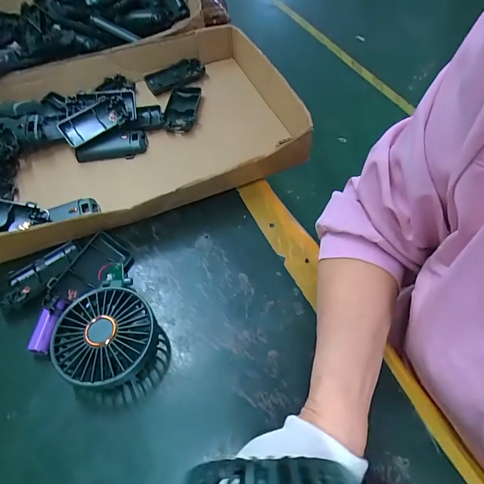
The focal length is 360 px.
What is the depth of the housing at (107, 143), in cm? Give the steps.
Edge pixels: (75, 150), (147, 143)
Real span ≈ 10.0 cm
Apparent span = sqrt((147 - 75)^2 + (150 - 143)^2) = 72 px
Distance from the camera = focal length * real span / apparent span = 360 * 10.0 / 72 = 50.0 cm
